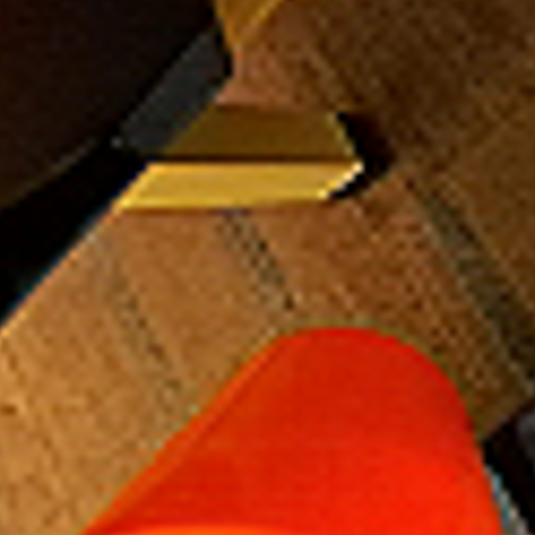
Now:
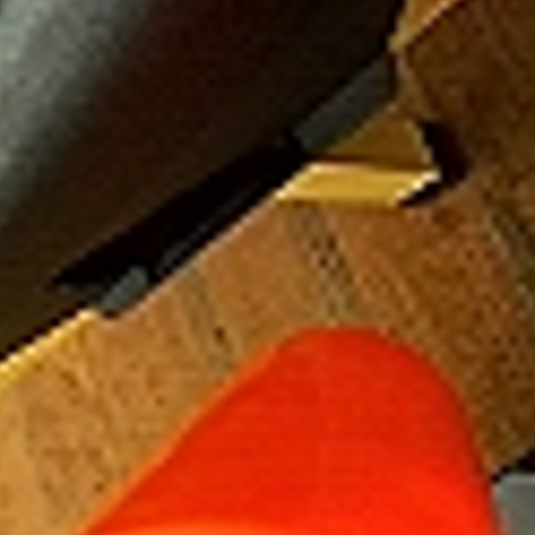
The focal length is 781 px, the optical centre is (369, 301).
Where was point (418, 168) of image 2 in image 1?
[343, 161]
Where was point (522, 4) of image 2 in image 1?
out of view
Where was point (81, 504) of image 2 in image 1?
out of view
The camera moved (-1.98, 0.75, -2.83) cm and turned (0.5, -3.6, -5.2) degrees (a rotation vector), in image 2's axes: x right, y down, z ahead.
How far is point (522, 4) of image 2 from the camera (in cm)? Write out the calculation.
In image 1: out of view, so can't triangulate
Depth ≈ 92.1 cm
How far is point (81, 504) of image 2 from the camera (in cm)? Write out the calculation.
In image 1: out of view, so can't triangulate
Depth ≈ 177.1 cm
